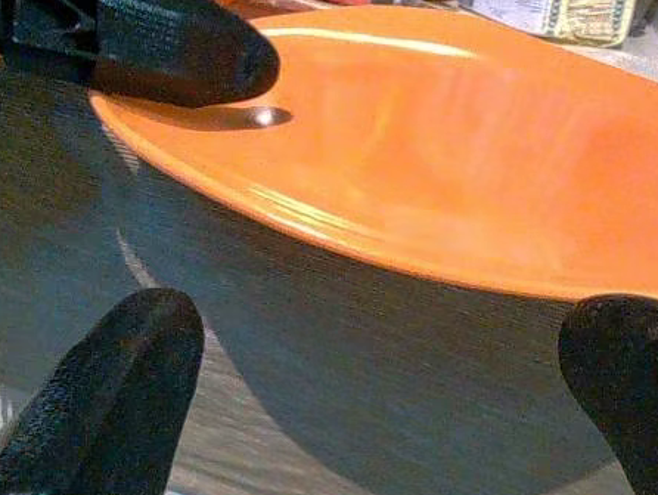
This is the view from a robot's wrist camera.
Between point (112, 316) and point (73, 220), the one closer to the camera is point (112, 316).
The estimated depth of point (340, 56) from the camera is 24.3 centimeters.
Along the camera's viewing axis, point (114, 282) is 22.8 centimeters out.
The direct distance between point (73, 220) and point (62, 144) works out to 3.1 centimeters.
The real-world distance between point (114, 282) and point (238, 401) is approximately 6.7 centimeters.
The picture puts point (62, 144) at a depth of 19.9 centimeters.
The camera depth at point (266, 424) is 24.1 centimeters.
